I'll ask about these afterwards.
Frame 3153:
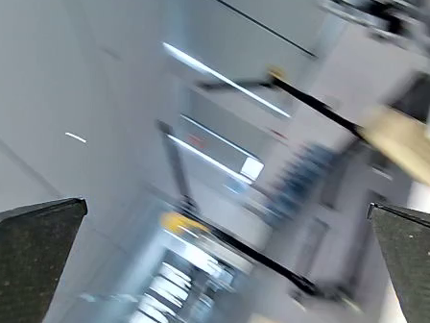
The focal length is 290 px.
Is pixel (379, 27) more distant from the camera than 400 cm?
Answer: no
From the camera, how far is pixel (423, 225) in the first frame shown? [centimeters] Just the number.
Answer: 6.6
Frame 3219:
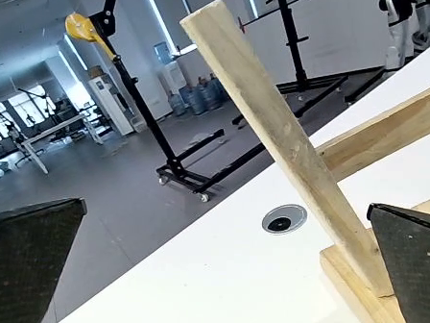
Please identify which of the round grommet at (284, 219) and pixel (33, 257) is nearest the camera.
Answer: pixel (33, 257)
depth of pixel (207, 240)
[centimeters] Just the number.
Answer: 39.2
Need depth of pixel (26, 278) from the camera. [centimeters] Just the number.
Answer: 6.8
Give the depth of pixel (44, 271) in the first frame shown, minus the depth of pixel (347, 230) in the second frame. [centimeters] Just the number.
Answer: -10.6
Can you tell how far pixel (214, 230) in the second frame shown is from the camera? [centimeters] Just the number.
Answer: 40.4
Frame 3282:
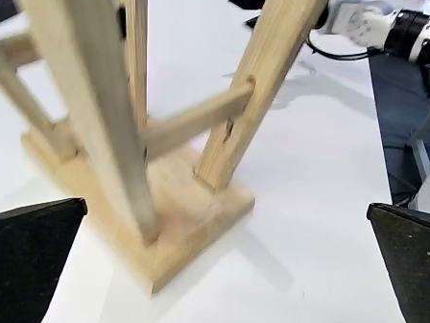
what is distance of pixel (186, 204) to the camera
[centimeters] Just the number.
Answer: 28.5
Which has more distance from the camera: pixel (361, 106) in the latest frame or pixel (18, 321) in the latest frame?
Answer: pixel (361, 106) in the latest frame
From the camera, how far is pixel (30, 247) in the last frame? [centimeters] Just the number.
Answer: 7.4
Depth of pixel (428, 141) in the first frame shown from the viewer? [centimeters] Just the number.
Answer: 19.5
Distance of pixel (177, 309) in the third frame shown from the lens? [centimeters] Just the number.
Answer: 23.7
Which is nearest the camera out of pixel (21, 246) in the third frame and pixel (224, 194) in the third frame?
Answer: pixel (21, 246) in the third frame
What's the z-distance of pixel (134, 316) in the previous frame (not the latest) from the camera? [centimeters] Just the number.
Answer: 32.3
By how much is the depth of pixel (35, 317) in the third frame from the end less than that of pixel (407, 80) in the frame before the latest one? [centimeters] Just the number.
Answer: 50.6
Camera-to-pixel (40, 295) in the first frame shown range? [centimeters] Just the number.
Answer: 7.2
